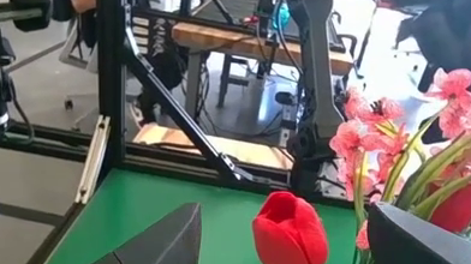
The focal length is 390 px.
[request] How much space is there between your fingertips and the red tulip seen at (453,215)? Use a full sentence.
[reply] Measured from the fingertips, the red tulip seen at (453,215) is 17.6 cm away.
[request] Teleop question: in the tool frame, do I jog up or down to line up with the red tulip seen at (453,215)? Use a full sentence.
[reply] To aim directly at the red tulip seen at (453,215), the end effector must shift, in its own frame, down.
